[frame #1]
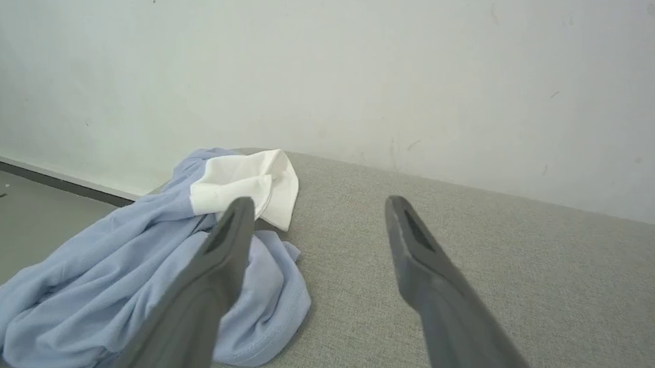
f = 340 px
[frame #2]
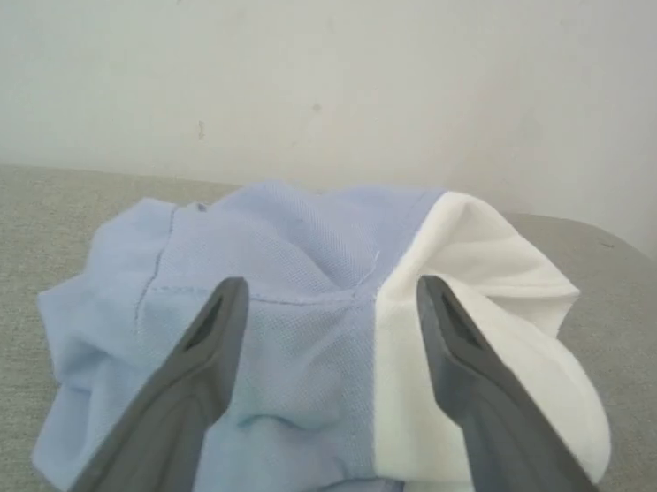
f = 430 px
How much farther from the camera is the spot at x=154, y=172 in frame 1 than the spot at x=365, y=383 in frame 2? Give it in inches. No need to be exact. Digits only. 33
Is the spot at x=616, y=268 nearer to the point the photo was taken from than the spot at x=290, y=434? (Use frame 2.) No
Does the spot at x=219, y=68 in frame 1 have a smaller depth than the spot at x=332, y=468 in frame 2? No
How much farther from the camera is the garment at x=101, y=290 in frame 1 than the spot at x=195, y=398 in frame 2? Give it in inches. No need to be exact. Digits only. 6
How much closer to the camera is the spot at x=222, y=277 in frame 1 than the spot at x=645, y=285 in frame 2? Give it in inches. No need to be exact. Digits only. 14
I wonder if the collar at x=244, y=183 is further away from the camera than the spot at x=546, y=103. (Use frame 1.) No
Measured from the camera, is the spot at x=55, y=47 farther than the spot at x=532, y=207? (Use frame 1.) Yes
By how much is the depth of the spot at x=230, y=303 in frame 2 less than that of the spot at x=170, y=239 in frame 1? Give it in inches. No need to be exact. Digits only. 7
